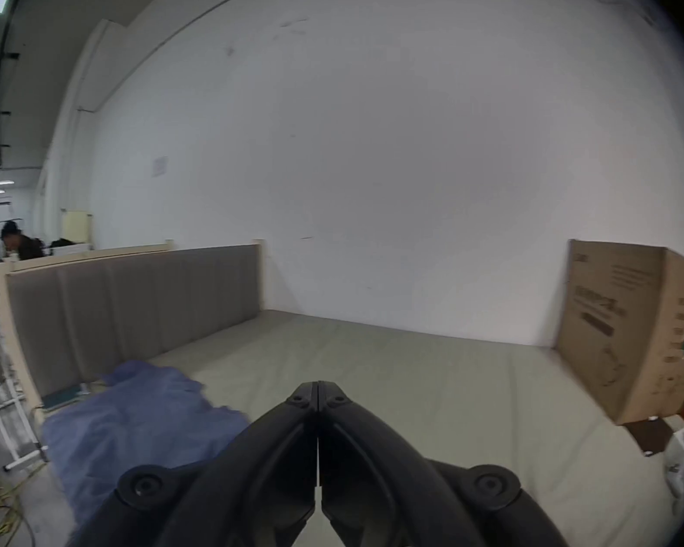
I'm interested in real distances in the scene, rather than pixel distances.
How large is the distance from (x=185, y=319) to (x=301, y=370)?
488mm

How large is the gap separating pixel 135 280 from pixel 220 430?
54.3cm

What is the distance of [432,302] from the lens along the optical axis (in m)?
1.043

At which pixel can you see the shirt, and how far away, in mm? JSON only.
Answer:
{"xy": [135, 417], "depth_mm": 357}

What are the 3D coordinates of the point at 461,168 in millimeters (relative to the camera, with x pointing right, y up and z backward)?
(517, 445, -926)

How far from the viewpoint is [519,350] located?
33.52 inches

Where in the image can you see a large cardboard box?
[632,334]

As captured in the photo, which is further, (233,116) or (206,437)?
(233,116)

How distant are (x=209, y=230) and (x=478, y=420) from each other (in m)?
1.638

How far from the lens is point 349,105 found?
3.380 feet

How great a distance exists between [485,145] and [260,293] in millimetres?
1307

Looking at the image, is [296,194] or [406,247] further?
[296,194]

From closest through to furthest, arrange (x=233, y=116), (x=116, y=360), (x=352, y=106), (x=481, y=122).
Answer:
(x=116, y=360) < (x=481, y=122) < (x=352, y=106) < (x=233, y=116)

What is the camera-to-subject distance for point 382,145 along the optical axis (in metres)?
1.018

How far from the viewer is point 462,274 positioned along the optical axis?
98.7 cm

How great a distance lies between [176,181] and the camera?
1.486m

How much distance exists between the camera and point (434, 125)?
0.929 metres

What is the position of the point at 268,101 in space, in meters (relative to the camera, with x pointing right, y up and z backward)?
(-0.394, 0.999, -1.160)

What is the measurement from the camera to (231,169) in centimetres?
129.9
